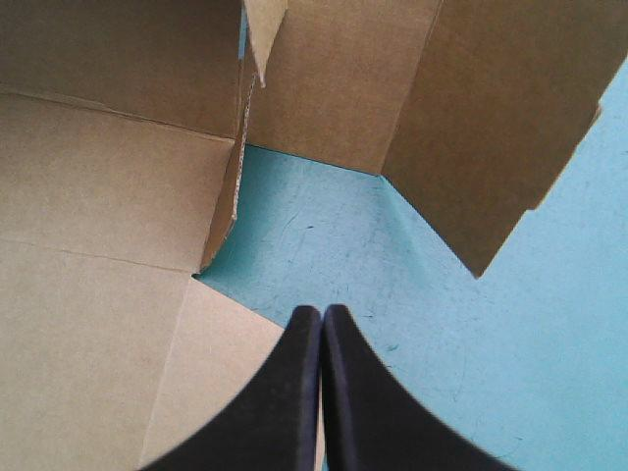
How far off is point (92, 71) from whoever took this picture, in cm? 29 cm
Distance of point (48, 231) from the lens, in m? 0.30 m
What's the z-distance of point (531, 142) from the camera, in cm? 19 cm
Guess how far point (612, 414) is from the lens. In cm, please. 30 cm
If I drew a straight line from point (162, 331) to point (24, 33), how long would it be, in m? 0.19 m
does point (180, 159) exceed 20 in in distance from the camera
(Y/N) N
